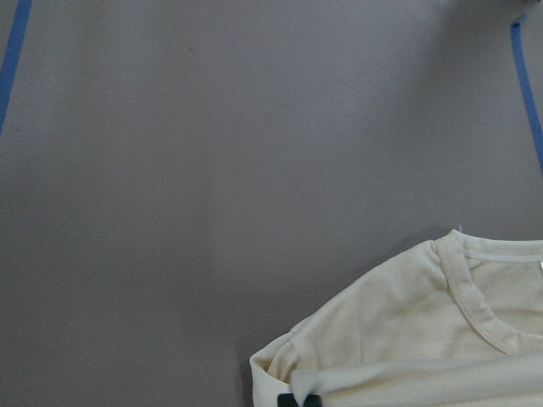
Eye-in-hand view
What distance is the surface at x=411, y=134 from the camera at?
around 0.298m

Tell me: the surface at x=461, y=47 or the surface at x=117, y=194, which is nearer the camera?
the surface at x=117, y=194

How far away does the surface at x=366, y=252 sit from the point where this was shot?
around 0.263m

Along the viewing direction, how far away is the surface at x=361, y=159?
around 0.285m

what is distance of the surface at x=165, y=36 to the camera
around 0.291m

how far away is the surface at x=201, y=84 from the camera in this shot
around 0.284m

Tell me how far it is between the surface at x=366, y=252 and the surface at x=461, y=47.
around 0.204m

